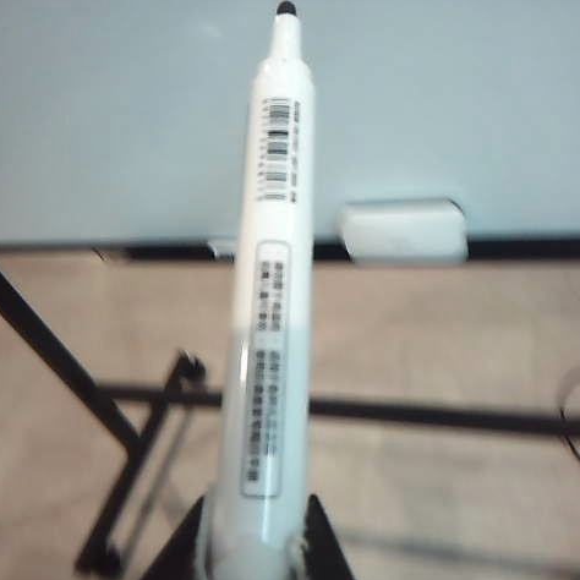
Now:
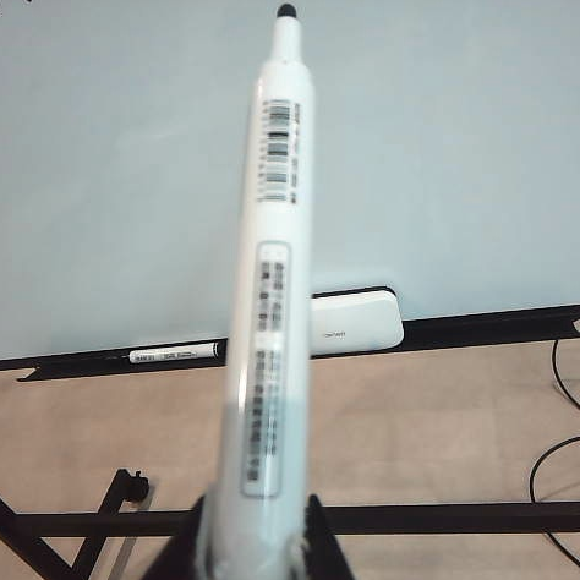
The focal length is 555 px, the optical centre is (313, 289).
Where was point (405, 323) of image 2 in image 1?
[468, 236]
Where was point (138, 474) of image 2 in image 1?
[195, 357]
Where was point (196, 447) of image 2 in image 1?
hidden
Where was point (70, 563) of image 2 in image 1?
[133, 426]
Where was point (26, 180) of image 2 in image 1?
[129, 76]
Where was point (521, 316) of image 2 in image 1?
[579, 240]
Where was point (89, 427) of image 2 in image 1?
[151, 312]
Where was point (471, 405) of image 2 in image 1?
[513, 325]
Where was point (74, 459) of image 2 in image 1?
[137, 338]
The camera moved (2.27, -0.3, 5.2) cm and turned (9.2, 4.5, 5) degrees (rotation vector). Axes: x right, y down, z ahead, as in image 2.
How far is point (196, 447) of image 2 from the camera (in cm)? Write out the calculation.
Same point in image 1: hidden, so can't triangulate
Estimated depth ≈ 142.1 cm
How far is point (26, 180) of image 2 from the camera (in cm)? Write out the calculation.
Same point in image 1: (129, 76)
Lens distortion: small
Corrected for the turn = (129, 76) rotated by (-9.2, -4.5, -5) degrees = (75, 186)
Parallax in x = 75 − 26 = 49 px
Pixels from centre = 75 − 313 = -238 px
Depth = (focal length × move right − pixels from centre × move ahead) ÷ parallax = (555 × 2.27 − (-238) × 5.2) ÷ 49 = (1259.85 − (-1237.6)) ÷ 49 = 2497.45 ÷ 49 = 51.0 cm
